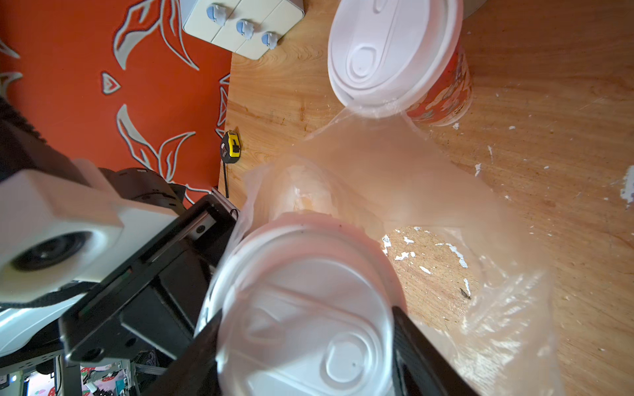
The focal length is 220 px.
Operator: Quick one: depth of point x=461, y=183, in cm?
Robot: 26.4cm.
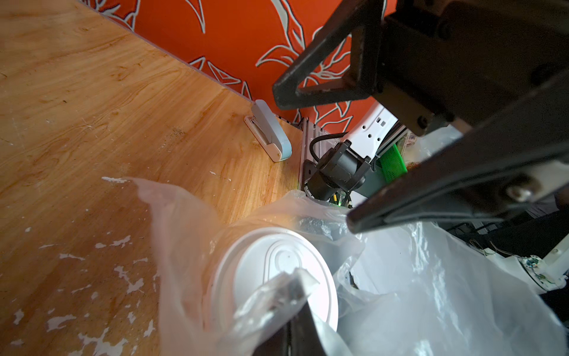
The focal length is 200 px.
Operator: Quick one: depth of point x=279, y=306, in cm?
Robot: 7.5cm.
